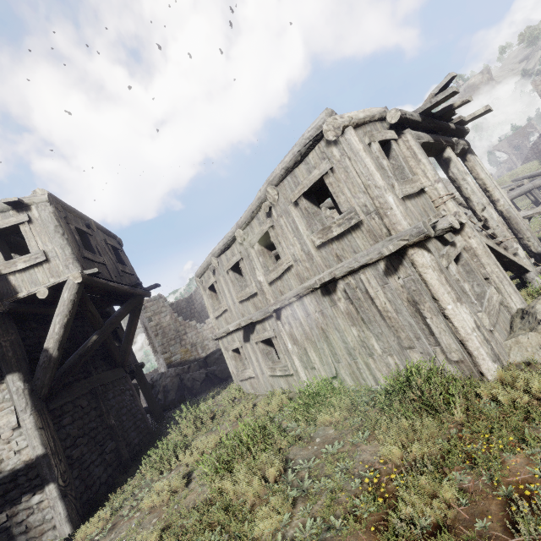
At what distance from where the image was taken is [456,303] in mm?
4512

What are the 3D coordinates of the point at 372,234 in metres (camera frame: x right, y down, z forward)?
(1.99, -0.70, 5.29)

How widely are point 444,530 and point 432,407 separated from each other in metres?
1.82

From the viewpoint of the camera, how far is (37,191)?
26.7 ft

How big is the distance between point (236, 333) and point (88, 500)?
6.01 meters

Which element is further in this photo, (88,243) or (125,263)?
(125,263)

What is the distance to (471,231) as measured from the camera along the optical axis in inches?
232

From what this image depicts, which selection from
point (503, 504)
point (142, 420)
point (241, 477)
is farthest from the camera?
point (142, 420)

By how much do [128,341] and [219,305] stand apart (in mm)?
4444

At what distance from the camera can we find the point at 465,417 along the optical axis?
388 centimetres

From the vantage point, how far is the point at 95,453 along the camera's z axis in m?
8.00

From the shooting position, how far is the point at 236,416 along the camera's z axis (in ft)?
27.8

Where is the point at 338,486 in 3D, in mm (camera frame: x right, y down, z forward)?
(932, 2957, 3703)

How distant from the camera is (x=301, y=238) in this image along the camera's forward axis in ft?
22.0

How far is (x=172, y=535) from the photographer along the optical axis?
14.6 feet

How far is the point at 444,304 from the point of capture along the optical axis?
15.0 feet

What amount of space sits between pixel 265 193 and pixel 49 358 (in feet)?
23.5

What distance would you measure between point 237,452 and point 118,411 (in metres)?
6.92

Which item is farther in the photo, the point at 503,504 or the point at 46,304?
the point at 46,304

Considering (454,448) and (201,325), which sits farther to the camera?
(201,325)

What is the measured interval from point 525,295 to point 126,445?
12.8m

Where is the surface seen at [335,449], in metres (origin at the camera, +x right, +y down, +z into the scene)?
(1.09, 3.01, 4.55)

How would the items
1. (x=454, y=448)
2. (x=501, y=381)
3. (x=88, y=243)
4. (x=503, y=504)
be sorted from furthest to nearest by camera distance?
(x=88, y=243) → (x=501, y=381) → (x=454, y=448) → (x=503, y=504)
